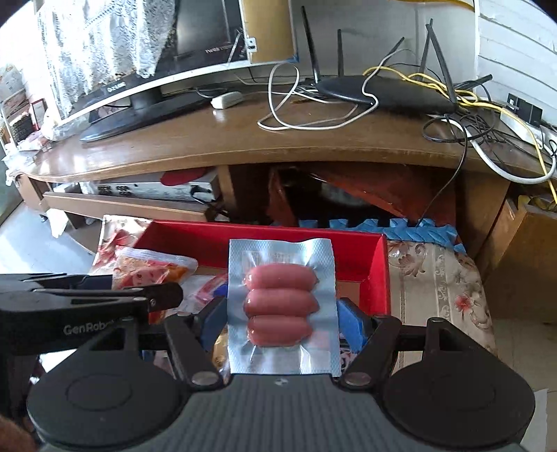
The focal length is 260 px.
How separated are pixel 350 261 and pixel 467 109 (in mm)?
328

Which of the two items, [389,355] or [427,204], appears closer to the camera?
[389,355]

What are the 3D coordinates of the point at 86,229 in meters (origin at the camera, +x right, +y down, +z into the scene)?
(-0.648, -0.041, 0.688)

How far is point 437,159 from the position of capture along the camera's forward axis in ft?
0.800

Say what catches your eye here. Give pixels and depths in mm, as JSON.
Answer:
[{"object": "red box", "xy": [265, 231], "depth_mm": 275}]

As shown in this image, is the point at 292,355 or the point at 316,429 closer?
the point at 316,429

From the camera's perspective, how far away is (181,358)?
0.208 feet

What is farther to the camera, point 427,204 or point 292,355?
point 427,204

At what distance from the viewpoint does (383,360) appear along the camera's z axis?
0.063 metres

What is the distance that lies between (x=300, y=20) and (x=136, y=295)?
22.77 inches

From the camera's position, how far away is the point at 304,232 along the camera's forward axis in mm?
267

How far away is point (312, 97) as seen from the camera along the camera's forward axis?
0.365 m

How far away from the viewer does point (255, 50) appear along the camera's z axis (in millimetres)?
372

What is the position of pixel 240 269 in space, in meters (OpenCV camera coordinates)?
(-0.024, 0.017, 0.153)

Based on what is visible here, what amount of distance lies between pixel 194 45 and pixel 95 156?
0.297 meters

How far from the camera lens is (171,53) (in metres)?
0.398

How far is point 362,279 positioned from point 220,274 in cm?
16.7

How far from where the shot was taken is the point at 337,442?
3.7cm
